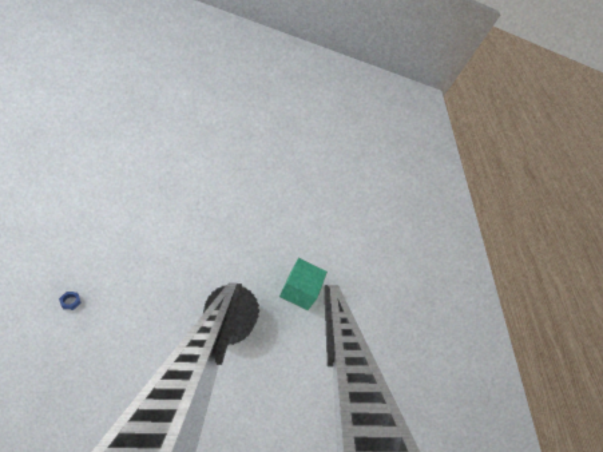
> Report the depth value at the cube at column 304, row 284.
32.0 centimetres.
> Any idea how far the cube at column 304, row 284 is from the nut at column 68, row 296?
19.5 centimetres.
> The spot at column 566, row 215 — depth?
217.3 centimetres.
